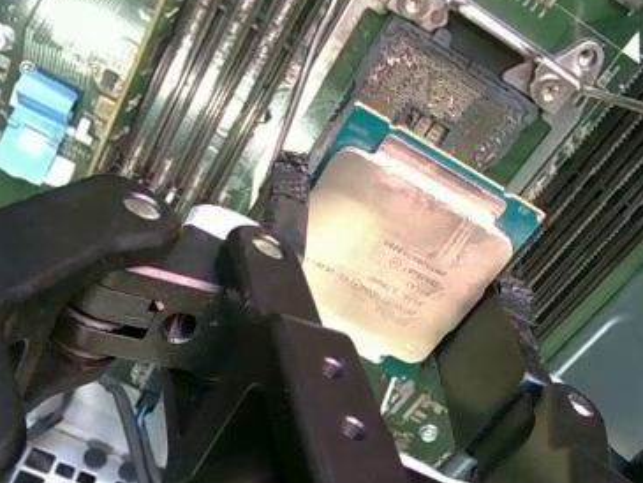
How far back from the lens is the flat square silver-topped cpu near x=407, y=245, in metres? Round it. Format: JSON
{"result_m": 0.14}
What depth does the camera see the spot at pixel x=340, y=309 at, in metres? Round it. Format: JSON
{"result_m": 0.15}
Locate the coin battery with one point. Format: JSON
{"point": null}
